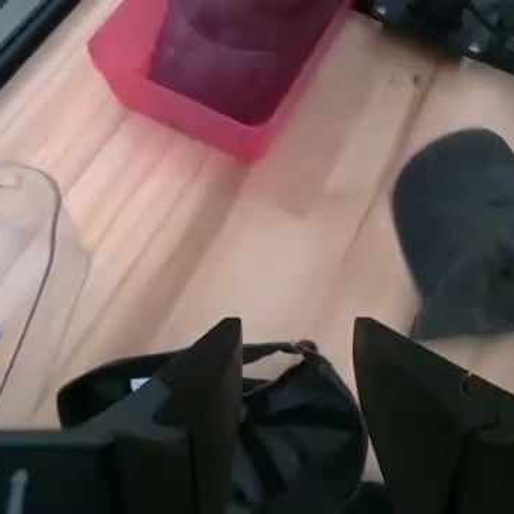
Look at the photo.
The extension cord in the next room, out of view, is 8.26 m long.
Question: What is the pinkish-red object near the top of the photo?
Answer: It is an open-topped tray or bin.

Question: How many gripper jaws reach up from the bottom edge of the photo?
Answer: Two

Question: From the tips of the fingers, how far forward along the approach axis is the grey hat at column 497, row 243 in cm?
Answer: Around 24.0 centimetres

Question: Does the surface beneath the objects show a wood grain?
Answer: Yes, it does

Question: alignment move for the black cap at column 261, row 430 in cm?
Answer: Left by 0.8 centimetres, then down by 18.9 centimetres

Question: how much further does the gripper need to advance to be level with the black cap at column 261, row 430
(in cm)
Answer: Around 19.4 centimetres

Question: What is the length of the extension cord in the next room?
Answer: 8.26 m

